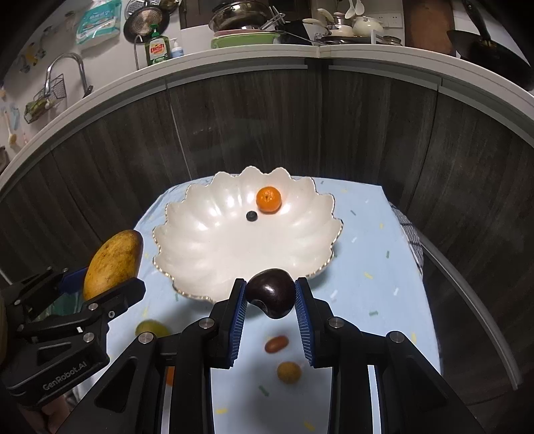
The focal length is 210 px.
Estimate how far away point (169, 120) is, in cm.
42.9
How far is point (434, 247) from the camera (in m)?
0.352
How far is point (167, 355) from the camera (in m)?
0.062
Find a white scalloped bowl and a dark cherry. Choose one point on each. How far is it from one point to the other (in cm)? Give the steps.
White scalloped bowl: at (208, 244), depth ≈ 34.4 cm
Dark cherry: at (271, 289), depth ≈ 10.6 cm
Difference in the image plane ≈ 10.7 cm
Depth difference = 34.4 − 10.6 = 23.8 cm
Distance = √(difference in the image plane² + depth difference²) = √(10.7² + 23.8²) = 26.1 cm
